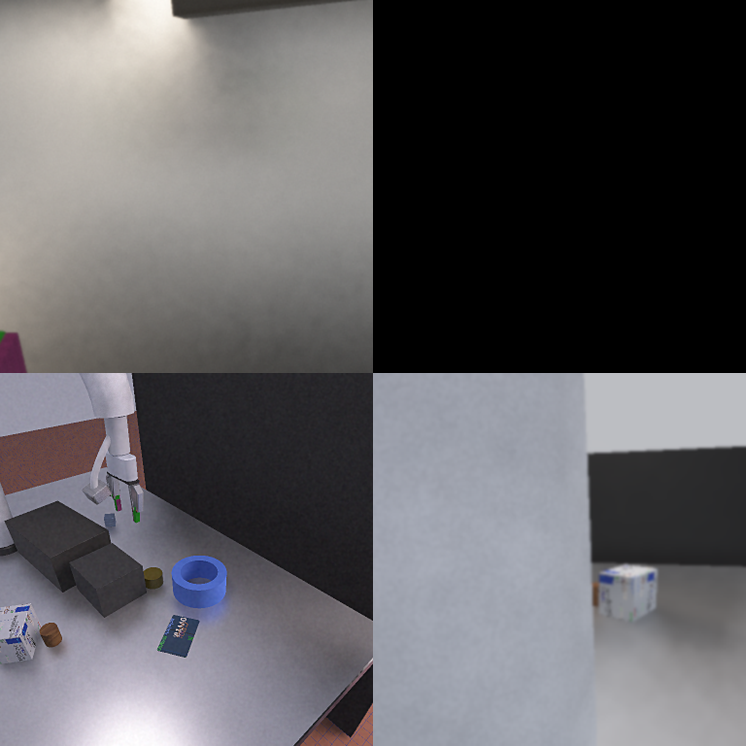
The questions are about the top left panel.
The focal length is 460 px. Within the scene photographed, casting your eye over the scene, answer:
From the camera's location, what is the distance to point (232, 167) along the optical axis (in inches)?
7.03

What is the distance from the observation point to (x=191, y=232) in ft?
0.617

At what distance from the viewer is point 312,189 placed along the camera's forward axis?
181mm

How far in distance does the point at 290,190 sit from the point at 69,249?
0.308 feet

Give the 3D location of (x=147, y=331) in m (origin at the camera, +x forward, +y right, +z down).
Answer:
(0.205, -0.017, 0.065)

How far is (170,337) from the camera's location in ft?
0.675

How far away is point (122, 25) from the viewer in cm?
16.2

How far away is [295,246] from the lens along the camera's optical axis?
19.0 cm

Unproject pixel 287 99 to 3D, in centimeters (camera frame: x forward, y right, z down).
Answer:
(16.9, 3.7, -3.2)

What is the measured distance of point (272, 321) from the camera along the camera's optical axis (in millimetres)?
202

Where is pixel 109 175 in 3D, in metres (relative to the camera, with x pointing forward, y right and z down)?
(0.181, -0.030, -0.004)

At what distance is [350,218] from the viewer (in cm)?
18.5

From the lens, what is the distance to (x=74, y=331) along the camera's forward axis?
0.205m
